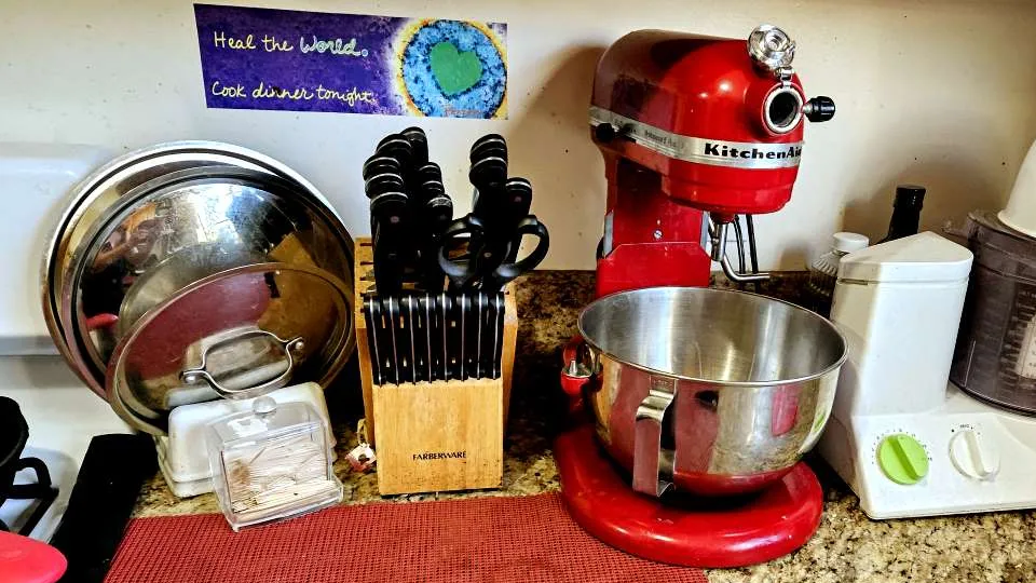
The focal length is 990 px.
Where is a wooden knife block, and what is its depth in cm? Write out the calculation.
Location: (434, 415)
Edge pixels: (362, 239), (465, 488)
Apparent size = √((465 − 362)² + (488 − 239)²) = 269 px
True size ≈ 22.6 cm
Distance from the camera = focal length × true size / apparent size = 990 × 22.6 / 269 = 83.2 cm
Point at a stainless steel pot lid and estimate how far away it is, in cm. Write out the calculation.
Location: (119, 199)
Edge pixels: (41, 292), (257, 152)
Apparent size = √((257 − 41)² + (292 − 152)²) = 257 px
True size ≈ 21.0 cm
Distance from the camera = focal length × true size / apparent size = 990 × 21.0 / 257 = 80.9 cm
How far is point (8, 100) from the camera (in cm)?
83.4
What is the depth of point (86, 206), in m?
0.81
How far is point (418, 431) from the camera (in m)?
0.82
